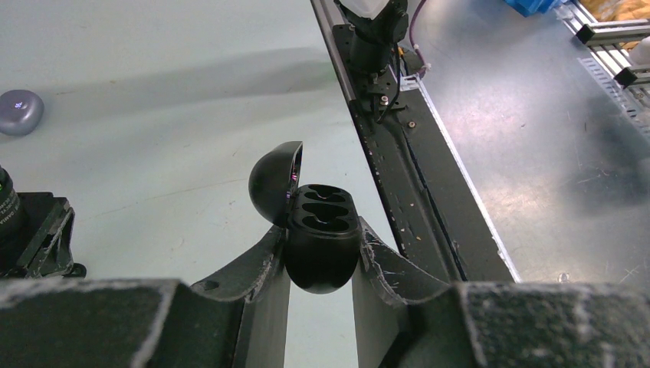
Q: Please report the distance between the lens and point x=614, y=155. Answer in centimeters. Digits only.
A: 50.4
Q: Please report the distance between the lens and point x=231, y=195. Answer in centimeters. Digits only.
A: 40.6
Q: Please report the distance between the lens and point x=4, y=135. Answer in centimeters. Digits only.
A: 41.3
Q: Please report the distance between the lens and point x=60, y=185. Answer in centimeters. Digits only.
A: 38.9
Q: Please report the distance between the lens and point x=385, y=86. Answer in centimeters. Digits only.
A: 50.6
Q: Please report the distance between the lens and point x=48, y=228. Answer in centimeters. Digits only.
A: 25.9
